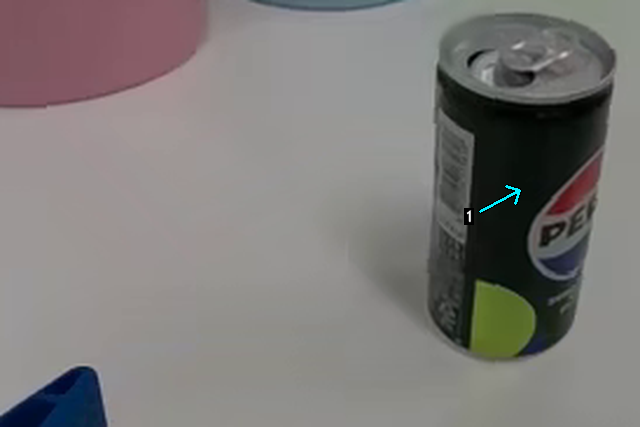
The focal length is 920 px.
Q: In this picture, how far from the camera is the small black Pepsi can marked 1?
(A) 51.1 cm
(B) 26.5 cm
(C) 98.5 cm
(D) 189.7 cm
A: B
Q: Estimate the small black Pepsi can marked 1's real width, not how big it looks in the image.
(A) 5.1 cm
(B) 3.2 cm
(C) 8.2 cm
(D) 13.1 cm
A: A
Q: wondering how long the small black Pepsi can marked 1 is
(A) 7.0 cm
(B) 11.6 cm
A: B
